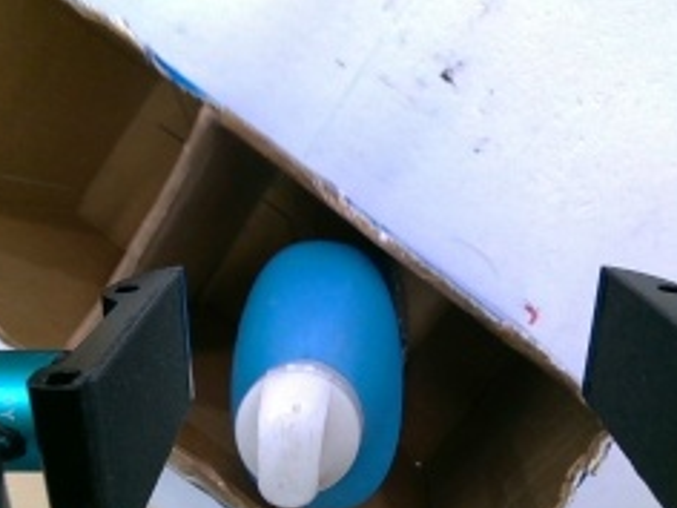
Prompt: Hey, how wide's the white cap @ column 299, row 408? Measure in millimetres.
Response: approx. 32 millimetres

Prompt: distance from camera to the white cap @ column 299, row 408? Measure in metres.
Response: approx. 0.151 metres

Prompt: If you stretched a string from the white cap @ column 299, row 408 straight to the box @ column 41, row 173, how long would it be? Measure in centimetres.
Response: approx. 22.1 centimetres

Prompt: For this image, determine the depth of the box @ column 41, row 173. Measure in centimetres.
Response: approx. 30.3 centimetres

